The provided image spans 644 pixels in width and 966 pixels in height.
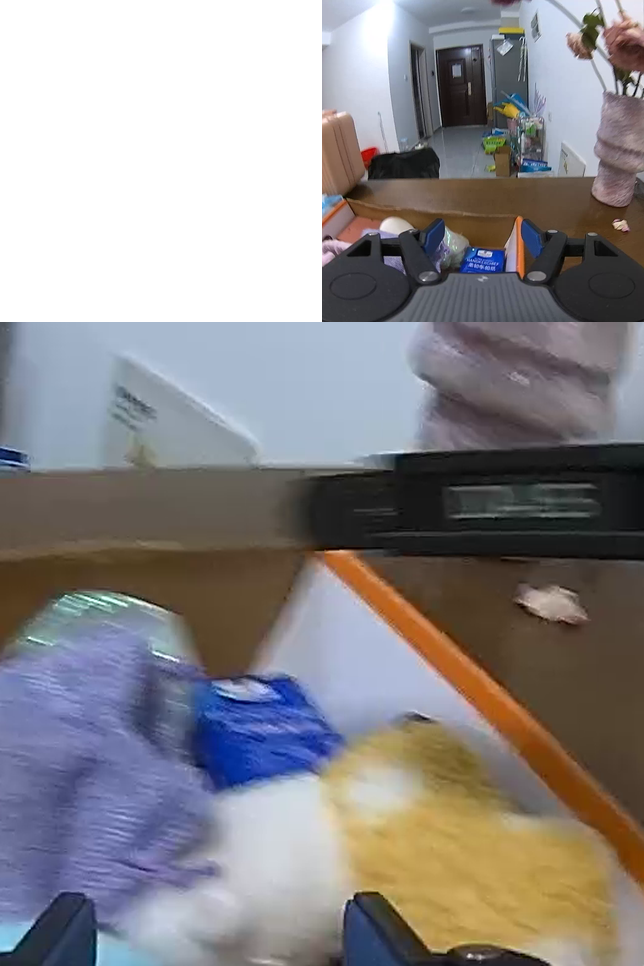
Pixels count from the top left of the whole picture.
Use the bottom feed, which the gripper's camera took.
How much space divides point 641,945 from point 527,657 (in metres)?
0.265

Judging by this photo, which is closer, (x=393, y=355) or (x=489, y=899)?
(x=489, y=899)

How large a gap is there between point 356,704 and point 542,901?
0.140 meters

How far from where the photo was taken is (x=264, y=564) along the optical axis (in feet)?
1.122

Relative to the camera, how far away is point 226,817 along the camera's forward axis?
0.769 feet

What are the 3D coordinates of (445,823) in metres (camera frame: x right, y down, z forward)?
(0.031, 0.044, 0.223)

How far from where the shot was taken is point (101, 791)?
228 mm

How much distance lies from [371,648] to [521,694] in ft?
0.444

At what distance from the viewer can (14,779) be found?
0.216 metres

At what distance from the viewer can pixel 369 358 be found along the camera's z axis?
0.992 meters

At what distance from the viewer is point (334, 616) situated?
0.343 meters

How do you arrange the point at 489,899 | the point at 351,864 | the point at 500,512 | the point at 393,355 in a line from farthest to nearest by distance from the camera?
the point at 393,355, the point at 351,864, the point at 489,899, the point at 500,512

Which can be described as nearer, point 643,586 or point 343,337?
point 643,586

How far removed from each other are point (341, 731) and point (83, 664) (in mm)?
112

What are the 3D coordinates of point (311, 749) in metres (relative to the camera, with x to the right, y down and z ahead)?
(-0.003, 0.036, 0.308)

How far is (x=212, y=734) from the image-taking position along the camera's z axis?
0.298m

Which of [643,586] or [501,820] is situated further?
[643,586]

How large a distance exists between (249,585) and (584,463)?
208 mm

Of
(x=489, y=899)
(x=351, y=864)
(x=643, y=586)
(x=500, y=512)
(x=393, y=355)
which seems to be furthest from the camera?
(x=393, y=355)

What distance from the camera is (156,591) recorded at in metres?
0.320

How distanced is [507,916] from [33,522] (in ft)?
1.125

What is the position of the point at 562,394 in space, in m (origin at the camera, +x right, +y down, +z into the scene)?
(0.147, -0.150, 0.527)

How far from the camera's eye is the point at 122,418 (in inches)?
56.14
